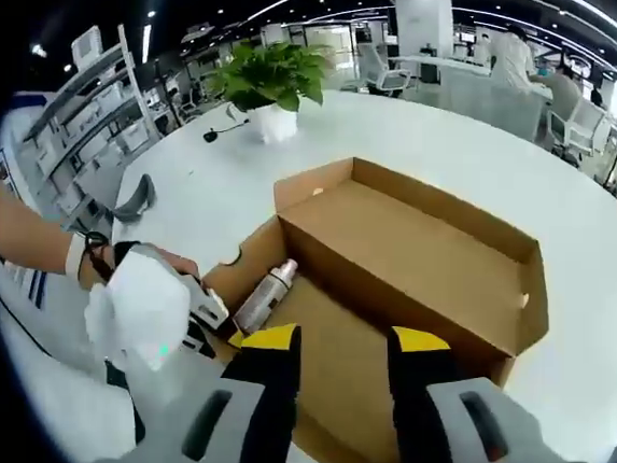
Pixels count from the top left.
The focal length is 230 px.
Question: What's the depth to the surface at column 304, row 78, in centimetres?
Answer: 49.0

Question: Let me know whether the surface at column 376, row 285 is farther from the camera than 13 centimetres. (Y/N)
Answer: Y

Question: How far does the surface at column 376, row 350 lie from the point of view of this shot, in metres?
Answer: 0.221

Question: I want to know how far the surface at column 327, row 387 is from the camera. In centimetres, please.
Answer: 20.6

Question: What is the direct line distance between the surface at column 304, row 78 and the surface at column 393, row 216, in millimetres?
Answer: 458

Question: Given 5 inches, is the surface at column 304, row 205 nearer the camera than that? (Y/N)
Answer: N

